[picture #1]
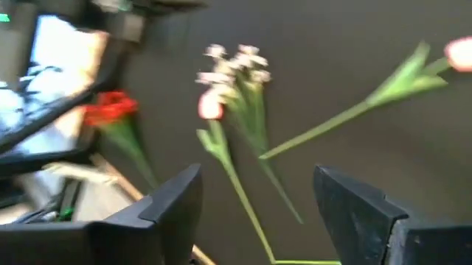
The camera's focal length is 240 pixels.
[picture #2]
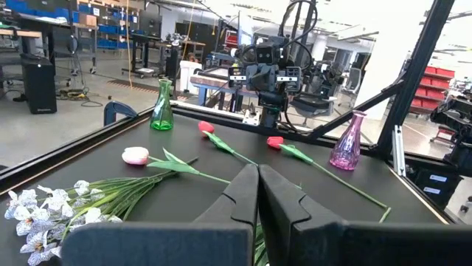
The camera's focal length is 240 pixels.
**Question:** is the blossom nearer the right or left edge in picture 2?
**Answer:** left

